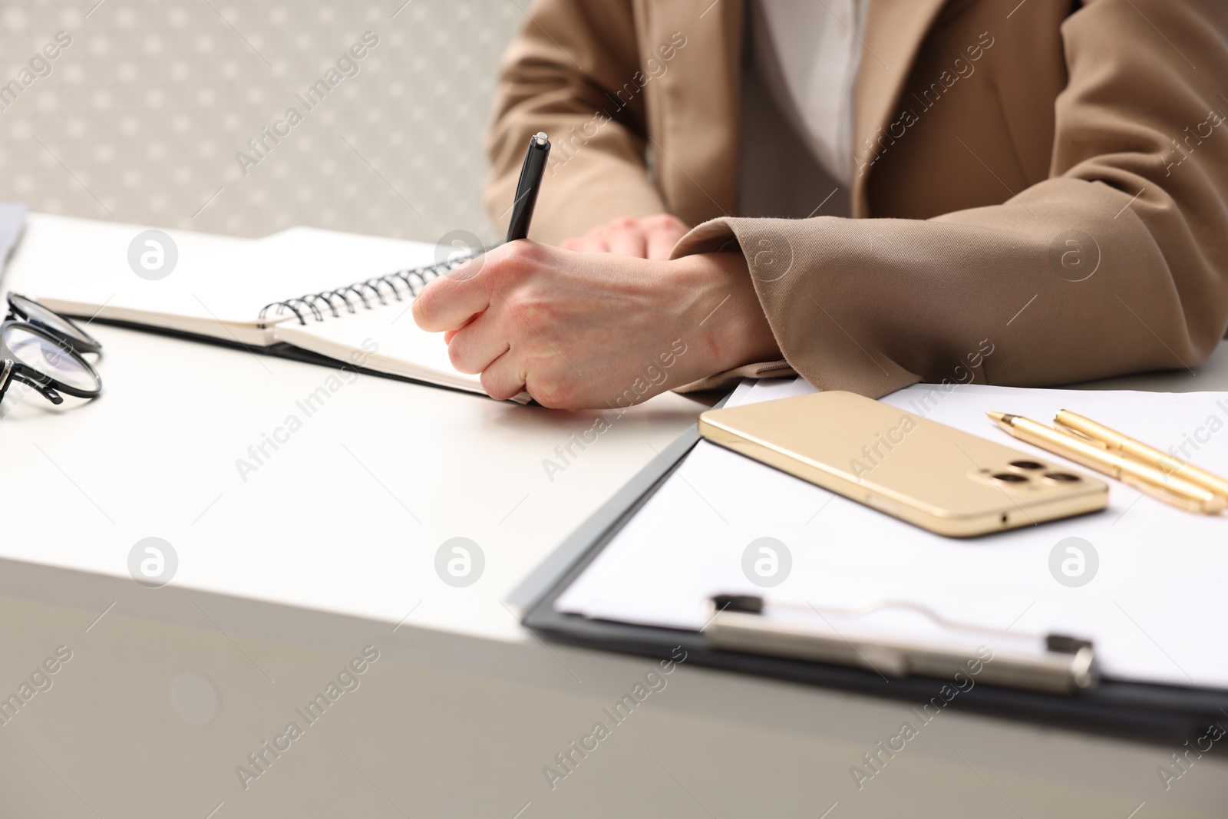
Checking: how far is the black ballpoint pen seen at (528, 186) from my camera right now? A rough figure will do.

I'd say 55 centimetres.

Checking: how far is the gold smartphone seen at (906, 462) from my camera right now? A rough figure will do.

I'd say 47 centimetres.

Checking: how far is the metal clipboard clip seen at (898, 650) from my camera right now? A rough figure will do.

I'd say 38 centimetres.

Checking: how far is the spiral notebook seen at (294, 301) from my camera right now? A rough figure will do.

I'd say 68 centimetres.

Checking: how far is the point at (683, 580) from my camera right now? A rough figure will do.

I'd say 41 centimetres.

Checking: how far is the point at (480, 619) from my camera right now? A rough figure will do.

I'd say 42 centimetres.

